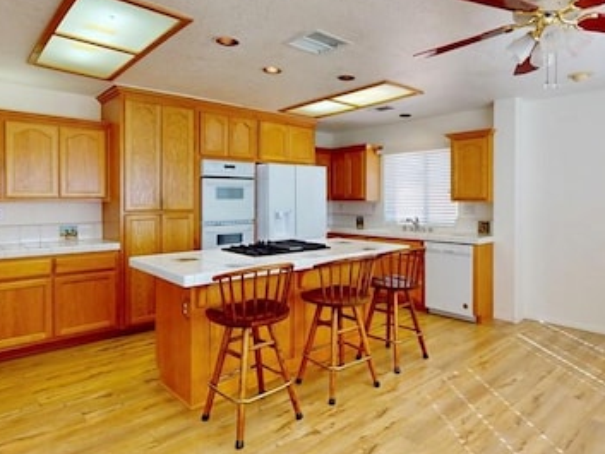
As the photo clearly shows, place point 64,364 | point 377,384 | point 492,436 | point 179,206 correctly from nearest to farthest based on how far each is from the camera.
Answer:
1. point 492,436
2. point 377,384
3. point 64,364
4. point 179,206

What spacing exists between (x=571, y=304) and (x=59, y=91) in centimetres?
537

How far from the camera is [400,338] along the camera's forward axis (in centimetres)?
398

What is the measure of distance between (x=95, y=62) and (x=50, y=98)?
4.03 ft

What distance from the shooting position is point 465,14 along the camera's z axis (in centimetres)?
226

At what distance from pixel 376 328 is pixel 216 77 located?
2740 millimetres

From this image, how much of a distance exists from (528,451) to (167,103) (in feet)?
13.0

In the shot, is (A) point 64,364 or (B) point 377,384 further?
(A) point 64,364

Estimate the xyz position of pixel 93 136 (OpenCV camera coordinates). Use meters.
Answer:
(-1.91, -0.86, 4.22)

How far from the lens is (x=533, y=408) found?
264 centimetres

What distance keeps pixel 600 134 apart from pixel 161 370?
423cm

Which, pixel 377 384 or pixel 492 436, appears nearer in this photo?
pixel 492 436

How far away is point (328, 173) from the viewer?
642cm

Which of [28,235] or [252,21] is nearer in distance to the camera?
[252,21]

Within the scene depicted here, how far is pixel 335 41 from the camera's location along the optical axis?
2.79 metres

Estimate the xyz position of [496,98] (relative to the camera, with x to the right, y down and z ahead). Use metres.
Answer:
(2.00, -1.33, 4.22)

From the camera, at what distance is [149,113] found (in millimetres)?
4172

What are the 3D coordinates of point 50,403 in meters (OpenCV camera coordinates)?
(-1.55, 1.09, 2.98)

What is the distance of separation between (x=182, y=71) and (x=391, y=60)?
1657 millimetres

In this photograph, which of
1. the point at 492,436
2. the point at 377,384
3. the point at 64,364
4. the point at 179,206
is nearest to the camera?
the point at 492,436

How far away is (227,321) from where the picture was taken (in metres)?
2.45

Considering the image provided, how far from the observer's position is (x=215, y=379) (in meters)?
2.60

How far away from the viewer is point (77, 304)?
3.98 m
